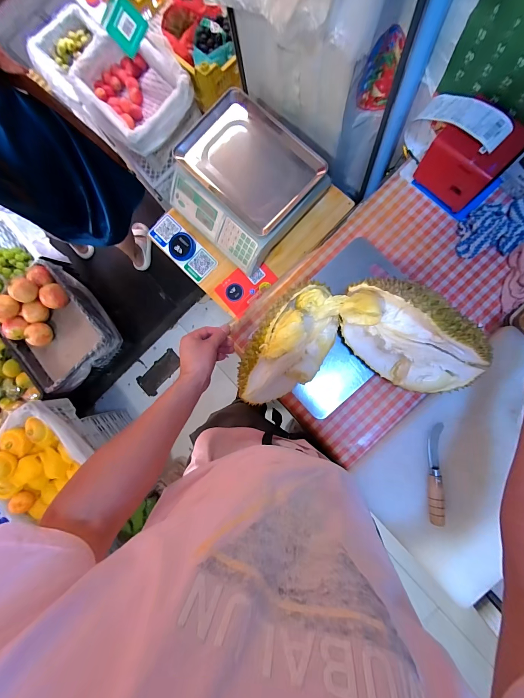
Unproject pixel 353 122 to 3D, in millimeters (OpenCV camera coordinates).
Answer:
(228, -567, 731)

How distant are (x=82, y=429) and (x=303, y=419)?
1026 mm

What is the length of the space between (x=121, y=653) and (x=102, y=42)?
157.6cm

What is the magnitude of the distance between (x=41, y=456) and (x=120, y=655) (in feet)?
4.081

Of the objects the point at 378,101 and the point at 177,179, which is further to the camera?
the point at 177,179

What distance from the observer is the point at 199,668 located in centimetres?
16.6

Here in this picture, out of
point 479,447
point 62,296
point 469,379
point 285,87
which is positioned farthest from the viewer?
point 62,296

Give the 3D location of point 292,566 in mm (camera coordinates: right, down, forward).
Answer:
(28, 199, 268)

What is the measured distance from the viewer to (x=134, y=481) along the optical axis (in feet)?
1.243

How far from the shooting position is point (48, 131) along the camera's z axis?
763 mm

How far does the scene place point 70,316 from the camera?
1.327 metres

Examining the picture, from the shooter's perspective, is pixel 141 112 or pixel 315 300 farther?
pixel 141 112

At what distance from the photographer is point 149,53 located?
99.3cm

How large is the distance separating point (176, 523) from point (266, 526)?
87 mm

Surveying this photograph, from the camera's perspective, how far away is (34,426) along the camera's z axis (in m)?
1.081

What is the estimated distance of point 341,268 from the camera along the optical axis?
63.4 cm

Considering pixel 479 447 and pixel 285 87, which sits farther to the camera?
pixel 285 87

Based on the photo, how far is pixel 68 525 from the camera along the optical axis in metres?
0.310

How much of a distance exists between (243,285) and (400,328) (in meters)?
0.462

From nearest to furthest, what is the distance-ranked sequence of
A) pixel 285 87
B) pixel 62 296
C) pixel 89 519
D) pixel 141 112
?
pixel 89 519, pixel 285 87, pixel 141 112, pixel 62 296

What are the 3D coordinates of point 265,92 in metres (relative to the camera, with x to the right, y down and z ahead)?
(0.009, -0.686, 0.783)

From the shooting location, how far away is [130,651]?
169 millimetres

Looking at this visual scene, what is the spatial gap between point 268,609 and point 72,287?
1.435 meters
